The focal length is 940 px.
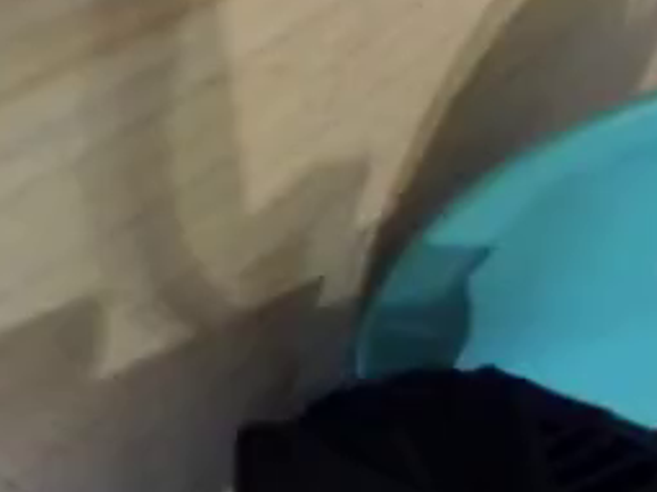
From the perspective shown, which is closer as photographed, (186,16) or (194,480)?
(186,16)

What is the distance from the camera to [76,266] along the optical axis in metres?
0.102

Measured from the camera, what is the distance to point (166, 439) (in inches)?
5.61

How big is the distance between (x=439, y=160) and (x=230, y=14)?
0.069m

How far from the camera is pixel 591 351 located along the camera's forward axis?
207 millimetres

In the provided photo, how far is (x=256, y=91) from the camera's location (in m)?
0.114

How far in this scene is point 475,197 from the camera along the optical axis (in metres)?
0.181

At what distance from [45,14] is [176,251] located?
0.141ft

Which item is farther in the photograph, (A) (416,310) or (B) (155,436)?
(A) (416,310)

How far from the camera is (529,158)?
0.173 meters

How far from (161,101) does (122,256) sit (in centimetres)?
1.9

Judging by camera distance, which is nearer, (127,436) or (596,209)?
(127,436)

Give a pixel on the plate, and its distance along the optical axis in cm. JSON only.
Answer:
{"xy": [604, 253], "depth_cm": 18.8}

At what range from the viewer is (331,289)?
16.3 centimetres

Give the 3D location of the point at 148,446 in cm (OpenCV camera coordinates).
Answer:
(-2.7, 3.1, 13.9)

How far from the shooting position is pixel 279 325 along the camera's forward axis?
156 mm

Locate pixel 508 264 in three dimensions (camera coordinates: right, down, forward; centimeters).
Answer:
(3.3, 0.4, 18.2)

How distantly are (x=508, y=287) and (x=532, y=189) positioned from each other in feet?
0.070
